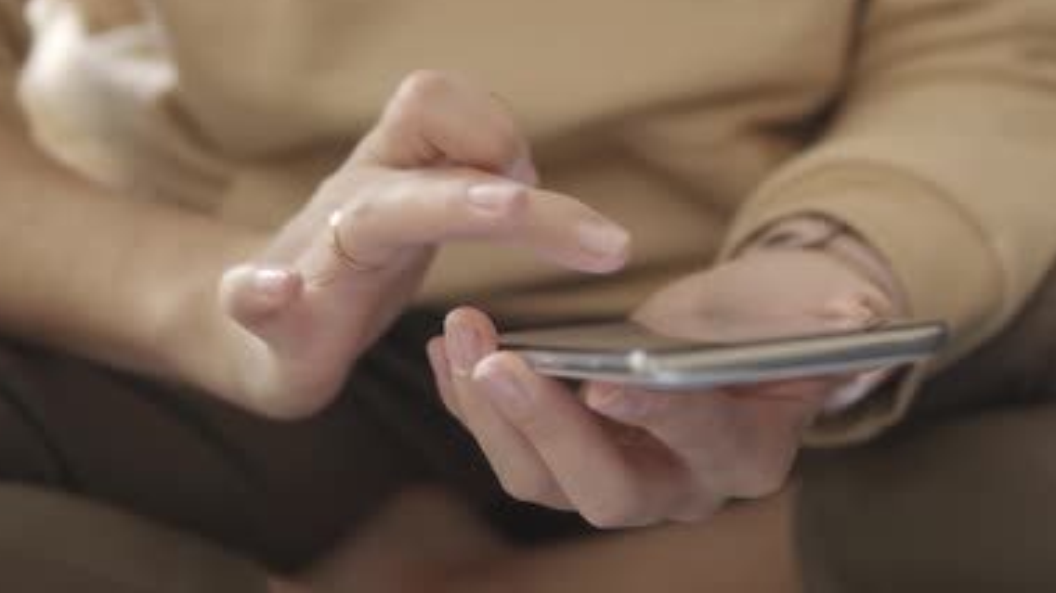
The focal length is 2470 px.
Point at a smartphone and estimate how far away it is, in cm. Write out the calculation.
Position in the image: (714, 354)
Endpoints: (508, 349), (943, 343)
Apparent span = √((943 - 508)² + (349 - 343)²) = 435 px
True span ≈ 13.5 cm
Distance = focal length × true span / apparent span = 2470 × 13.5 / 435 = 76.7 cm
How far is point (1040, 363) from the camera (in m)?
1.021
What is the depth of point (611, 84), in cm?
105.7
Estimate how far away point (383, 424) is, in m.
1.104
